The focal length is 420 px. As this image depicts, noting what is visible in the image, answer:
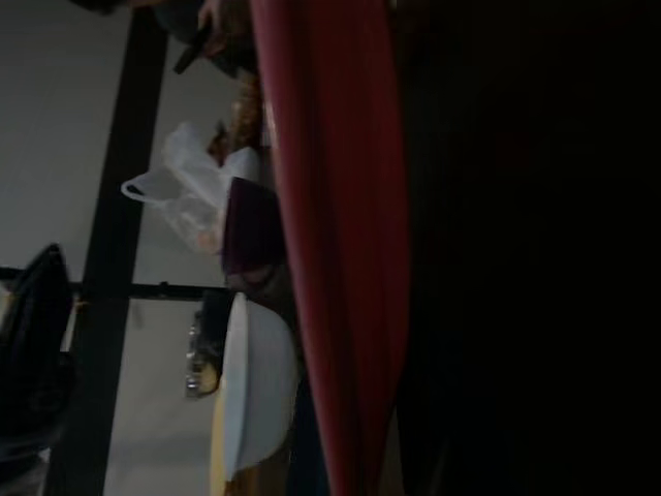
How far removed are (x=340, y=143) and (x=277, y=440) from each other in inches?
12.09

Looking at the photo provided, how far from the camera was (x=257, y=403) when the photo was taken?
0.300 meters

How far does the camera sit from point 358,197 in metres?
0.053

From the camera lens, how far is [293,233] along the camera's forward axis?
4.5 centimetres

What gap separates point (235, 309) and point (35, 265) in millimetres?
150

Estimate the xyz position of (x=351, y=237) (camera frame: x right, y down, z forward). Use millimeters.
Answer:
(2, -1, 51)

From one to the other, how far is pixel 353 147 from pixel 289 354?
302mm

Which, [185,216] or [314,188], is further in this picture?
[185,216]

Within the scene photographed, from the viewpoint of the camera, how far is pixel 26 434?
9.14 inches

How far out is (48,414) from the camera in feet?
0.824

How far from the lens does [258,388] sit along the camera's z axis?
0.304 meters

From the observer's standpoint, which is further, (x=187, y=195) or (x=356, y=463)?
(x=187, y=195)

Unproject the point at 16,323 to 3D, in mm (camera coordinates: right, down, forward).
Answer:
(-183, 48, 239)

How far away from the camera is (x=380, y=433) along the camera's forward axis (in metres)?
0.062

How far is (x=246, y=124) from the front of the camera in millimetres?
663

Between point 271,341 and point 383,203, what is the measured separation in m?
0.288

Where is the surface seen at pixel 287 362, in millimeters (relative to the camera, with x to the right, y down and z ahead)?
(-35, 95, 330)

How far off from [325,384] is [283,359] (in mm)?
293

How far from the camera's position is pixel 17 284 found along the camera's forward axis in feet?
0.848

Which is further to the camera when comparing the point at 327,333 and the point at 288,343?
the point at 288,343

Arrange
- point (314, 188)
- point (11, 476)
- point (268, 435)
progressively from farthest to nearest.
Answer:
point (268, 435), point (11, 476), point (314, 188)

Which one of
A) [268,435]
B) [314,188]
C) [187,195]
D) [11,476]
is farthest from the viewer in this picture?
[187,195]
